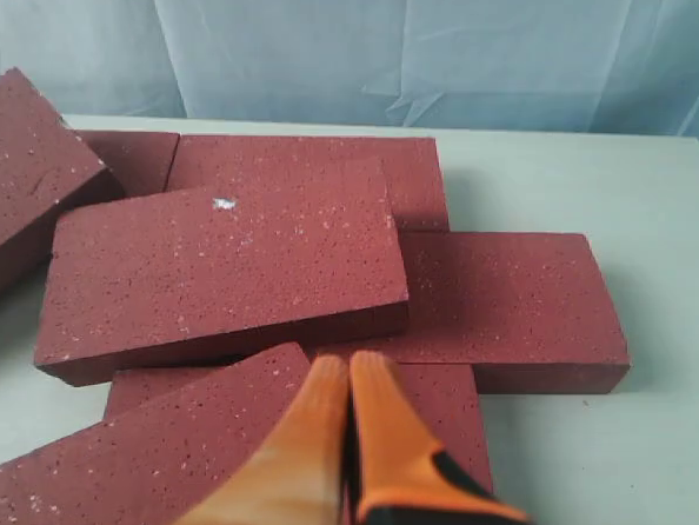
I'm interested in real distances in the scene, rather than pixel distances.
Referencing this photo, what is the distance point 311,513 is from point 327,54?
60.6 centimetres

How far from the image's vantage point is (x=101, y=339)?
0.37 meters

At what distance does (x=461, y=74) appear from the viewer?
24.73 inches

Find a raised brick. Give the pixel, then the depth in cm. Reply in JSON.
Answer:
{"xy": [220, 268], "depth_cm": 38.6}

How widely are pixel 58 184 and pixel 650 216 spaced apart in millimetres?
516

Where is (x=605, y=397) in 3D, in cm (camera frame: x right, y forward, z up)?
(19.2, 43.9, -10.1)

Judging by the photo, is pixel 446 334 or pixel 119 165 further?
pixel 119 165

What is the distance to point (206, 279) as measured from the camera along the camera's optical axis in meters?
0.38

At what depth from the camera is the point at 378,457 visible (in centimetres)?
8.0

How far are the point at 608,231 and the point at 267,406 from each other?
37.7cm

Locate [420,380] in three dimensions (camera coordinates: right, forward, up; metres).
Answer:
(0.048, 0.390, -0.079)

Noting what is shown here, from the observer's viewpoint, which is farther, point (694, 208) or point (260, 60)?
point (260, 60)

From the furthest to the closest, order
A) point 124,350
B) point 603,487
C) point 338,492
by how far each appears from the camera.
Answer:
point 603,487
point 124,350
point 338,492

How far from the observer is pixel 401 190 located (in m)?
0.50

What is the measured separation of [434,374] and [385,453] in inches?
12.57

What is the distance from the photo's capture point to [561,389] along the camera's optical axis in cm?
43.2

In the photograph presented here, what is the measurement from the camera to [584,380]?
42.1cm

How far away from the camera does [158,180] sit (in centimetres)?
50.5
